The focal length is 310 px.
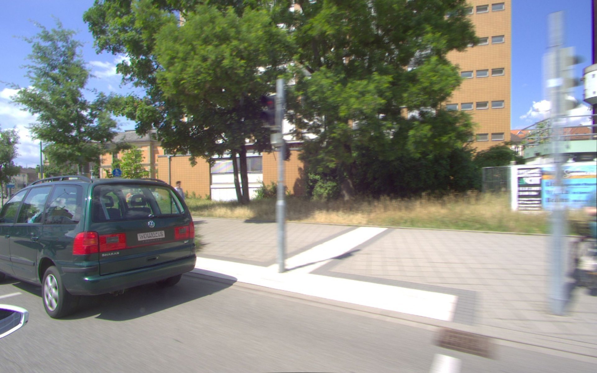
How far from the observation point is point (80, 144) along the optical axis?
31.1 feet

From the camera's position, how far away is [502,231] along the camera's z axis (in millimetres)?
8863

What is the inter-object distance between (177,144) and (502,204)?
51.1 feet

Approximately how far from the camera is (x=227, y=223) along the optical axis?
12840mm

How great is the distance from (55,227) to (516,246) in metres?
8.78

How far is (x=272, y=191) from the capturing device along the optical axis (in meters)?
27.6

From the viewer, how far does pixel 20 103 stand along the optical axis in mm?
9302

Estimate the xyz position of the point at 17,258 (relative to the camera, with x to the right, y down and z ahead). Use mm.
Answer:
(-4018, 909, 4356)

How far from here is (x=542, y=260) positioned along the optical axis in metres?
5.96

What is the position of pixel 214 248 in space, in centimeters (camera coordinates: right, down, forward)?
(-220, 142, 795)

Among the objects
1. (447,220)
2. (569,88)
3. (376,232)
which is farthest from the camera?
(447,220)

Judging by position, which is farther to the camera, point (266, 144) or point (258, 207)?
point (258, 207)

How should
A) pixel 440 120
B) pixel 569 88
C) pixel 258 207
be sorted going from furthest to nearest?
1. pixel 258 207
2. pixel 440 120
3. pixel 569 88

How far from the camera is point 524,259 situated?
19.9ft

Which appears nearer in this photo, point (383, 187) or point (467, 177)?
point (467, 177)

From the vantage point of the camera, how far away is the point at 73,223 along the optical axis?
3914mm

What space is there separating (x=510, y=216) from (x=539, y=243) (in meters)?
2.27

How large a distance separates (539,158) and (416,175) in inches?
271

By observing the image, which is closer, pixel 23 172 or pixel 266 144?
pixel 266 144

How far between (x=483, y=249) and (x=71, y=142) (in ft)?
42.6

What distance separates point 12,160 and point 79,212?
1975cm

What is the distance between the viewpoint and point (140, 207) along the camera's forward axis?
18.5 feet

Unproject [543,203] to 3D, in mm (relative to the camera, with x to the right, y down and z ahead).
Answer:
(8391, 386, 10486)
